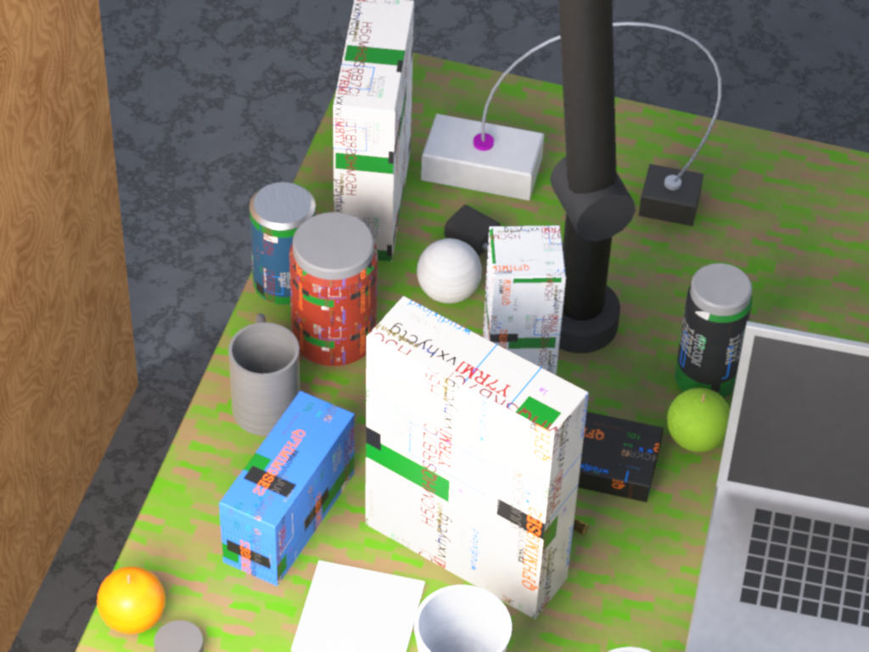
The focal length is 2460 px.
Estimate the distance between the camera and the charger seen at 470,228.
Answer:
2.59 m
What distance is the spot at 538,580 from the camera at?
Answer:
2.25 m
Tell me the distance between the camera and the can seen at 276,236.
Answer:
2.46 m
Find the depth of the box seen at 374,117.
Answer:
2.43 m
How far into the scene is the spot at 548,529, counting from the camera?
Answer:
2.20 m
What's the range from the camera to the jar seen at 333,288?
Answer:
2.40 m
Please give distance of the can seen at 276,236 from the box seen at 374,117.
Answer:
0.16 m
